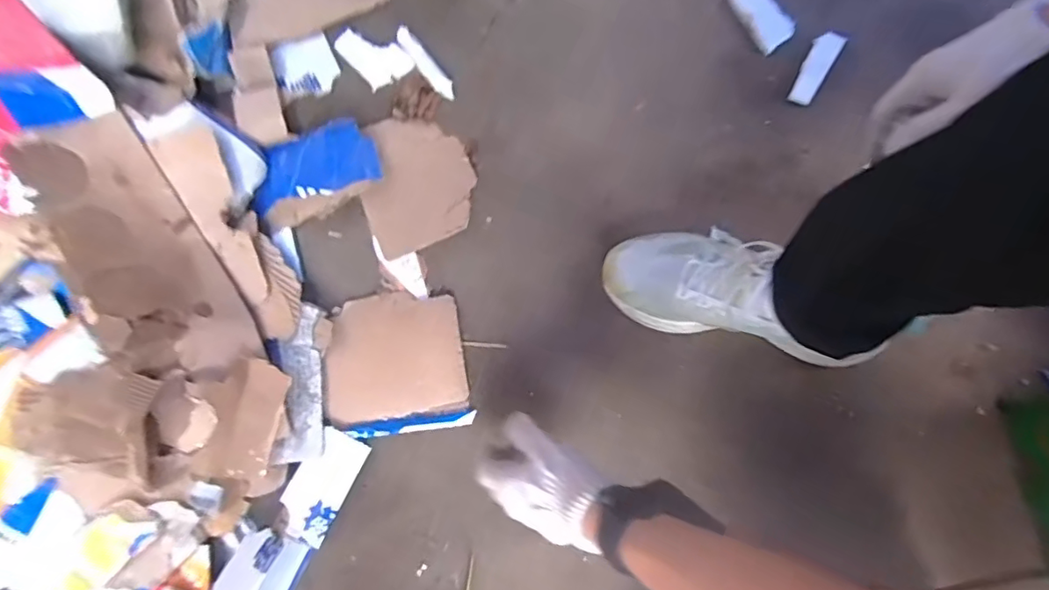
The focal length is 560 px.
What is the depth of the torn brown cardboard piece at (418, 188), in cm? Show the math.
Opposite edges: (392, 118), (392, 259)
True span ~ 16.5 cm
Apparent span = 259 - 118 = 141 px
Distance = focal length * true span / apparent span = 560 * 16.5 / 141 = 65.5 cm
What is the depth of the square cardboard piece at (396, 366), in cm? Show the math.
Opposite edges: (323, 358), (464, 358)
True span ~ 15.6 cm
Apparent span = 464 - 323 = 141 px
Distance = focal length * true span / apparent span = 560 * 15.6 / 141 = 62.0 cm
